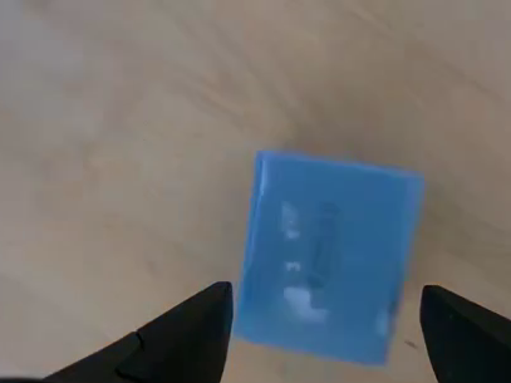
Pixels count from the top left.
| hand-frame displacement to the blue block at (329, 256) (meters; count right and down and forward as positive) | (0.001, -0.012, 0.002) |
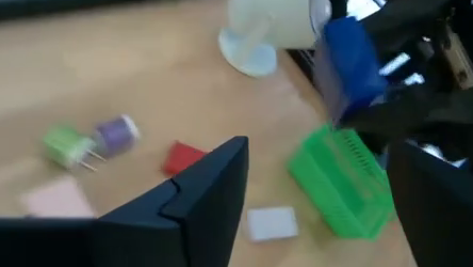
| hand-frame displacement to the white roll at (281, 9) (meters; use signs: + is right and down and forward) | (-0.015, -0.004, 0.355) |
